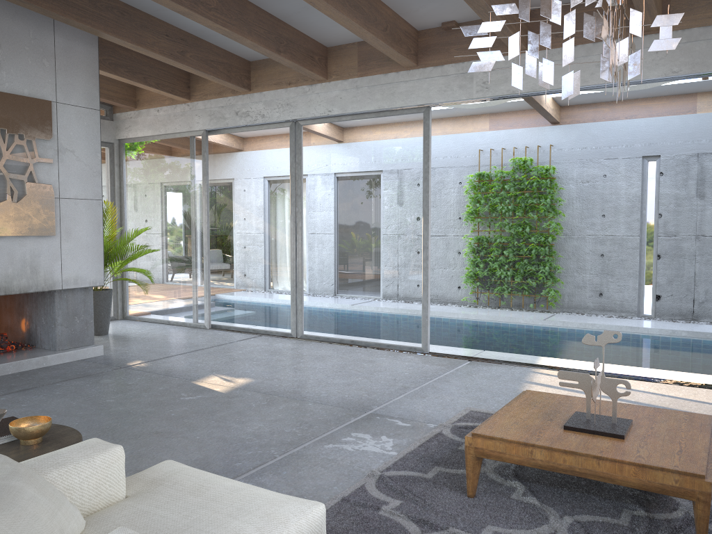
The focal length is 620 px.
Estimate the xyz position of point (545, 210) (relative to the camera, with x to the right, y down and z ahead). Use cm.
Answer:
(310, -93, 1009)

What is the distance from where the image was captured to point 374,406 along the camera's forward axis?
4879 mm

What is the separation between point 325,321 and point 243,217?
6.10ft

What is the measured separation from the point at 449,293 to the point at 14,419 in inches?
348

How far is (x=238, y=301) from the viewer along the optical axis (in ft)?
27.5

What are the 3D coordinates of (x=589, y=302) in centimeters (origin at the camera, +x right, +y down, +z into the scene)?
(377, 58, 993)

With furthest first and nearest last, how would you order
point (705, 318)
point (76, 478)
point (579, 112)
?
1. point (579, 112)
2. point (705, 318)
3. point (76, 478)

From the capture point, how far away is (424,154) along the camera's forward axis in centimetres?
680

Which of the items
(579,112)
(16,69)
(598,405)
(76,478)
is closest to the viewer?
(76,478)

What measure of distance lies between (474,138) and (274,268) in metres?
4.77

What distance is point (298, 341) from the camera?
7.63 meters

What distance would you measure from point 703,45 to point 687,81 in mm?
3832

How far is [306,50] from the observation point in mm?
6850

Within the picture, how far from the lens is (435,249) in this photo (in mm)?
11293

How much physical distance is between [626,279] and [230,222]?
611cm

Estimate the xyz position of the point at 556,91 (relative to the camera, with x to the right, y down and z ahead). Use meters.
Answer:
(1.94, -1.70, 5.98)

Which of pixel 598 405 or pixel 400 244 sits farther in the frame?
pixel 400 244

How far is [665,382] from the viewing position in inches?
220

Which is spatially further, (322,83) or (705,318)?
(705,318)

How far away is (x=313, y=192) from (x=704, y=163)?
5799mm

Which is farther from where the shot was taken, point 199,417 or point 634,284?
point 634,284

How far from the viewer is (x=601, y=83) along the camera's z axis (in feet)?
18.7

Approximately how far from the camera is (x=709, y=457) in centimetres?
290
